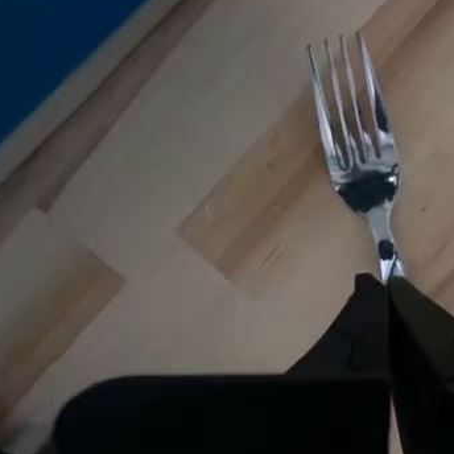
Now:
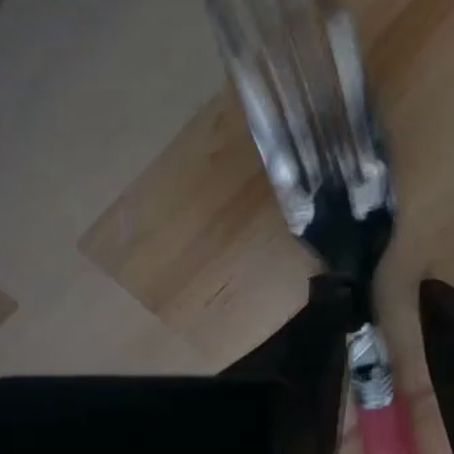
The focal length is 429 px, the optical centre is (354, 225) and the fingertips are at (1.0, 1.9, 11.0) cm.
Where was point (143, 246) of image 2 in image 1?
[221, 227]
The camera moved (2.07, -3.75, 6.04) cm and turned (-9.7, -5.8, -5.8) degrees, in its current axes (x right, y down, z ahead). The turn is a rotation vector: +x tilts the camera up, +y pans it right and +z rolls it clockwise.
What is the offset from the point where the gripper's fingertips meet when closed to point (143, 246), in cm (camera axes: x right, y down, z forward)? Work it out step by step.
In image 1: (221, 227)
Lens distortion: small
Corrected for the turn = (221, 227) rotated by (9.7, 5.8, 5.8) degrees = (270, 143)
Disparity in x = 270 - 143 = 127 px
Pixels from centre = 270 - 354 = -84 px
Depth = (focal length * move right - pixels from centre * move ahead) / disparity = (429 * 2.07 - (-84) * 6.04) / 127 = (888.03 - (-507.36)) / 127 = 1395.39 / 127 = 11.0 cm
Right of the camera = (x - centre x) * depth / focal length = (143 - 354) * 11.0 / 429 = -5.4 cm
Down from the camera = (y - centre y) * depth / focal length = (246 - 225) * 11.0 / 429 = 0.5 cm
From the fingertips = (right, down, depth) - fingertips = (-5.4, 0.5, 11.0) - (1.0, 1.9, 11.0) = (-6.4, -1.4, 0.0) cm
Between the fingers? no
